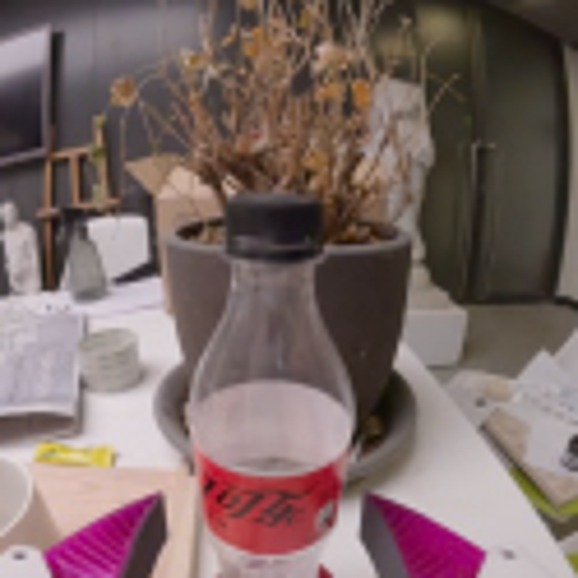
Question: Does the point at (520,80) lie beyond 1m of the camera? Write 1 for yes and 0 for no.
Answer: 1

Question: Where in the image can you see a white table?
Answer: (464,460)

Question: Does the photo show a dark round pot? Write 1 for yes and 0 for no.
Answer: 1

